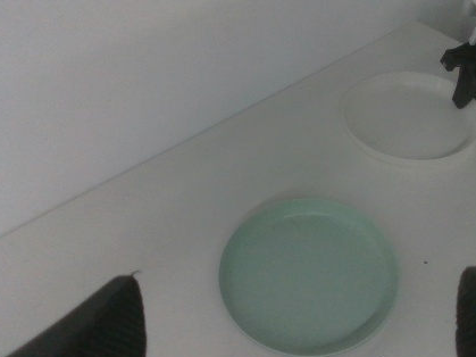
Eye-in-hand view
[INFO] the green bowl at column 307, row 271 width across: 0.187 m
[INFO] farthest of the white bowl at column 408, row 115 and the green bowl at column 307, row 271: The white bowl
